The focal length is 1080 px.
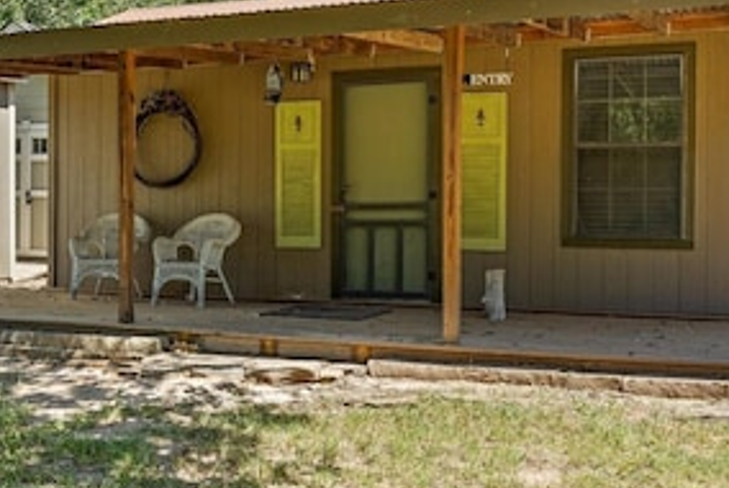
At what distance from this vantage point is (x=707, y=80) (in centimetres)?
772

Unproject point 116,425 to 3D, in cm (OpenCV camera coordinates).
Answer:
(-119, 87, 511)

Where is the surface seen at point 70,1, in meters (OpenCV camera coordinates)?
(-4.55, -3.76, 16.24)

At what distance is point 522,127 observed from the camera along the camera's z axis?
8.12m

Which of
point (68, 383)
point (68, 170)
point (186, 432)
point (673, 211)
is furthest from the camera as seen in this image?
point (68, 170)

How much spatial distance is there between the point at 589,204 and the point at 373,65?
1.94m

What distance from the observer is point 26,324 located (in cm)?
731

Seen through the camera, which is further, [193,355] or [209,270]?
[209,270]

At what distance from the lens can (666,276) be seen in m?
7.87

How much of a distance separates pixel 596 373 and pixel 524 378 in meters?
0.38

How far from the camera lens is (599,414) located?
5293 millimetres

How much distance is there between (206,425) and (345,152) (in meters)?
3.84

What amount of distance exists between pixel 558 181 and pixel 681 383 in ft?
8.53

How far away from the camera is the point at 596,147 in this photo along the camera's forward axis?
798 cm

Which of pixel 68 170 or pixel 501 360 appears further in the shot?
pixel 68 170

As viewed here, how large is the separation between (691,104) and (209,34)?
3.43 metres

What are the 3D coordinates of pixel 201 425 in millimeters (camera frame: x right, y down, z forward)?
(-778, 859, 5097)

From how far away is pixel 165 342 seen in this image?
6965 millimetres

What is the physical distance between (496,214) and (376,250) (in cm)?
102

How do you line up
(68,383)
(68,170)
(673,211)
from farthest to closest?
1. (68,170)
2. (673,211)
3. (68,383)

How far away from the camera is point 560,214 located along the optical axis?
807 centimetres

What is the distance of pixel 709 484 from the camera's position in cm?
420

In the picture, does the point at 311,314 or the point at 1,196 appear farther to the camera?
the point at 1,196
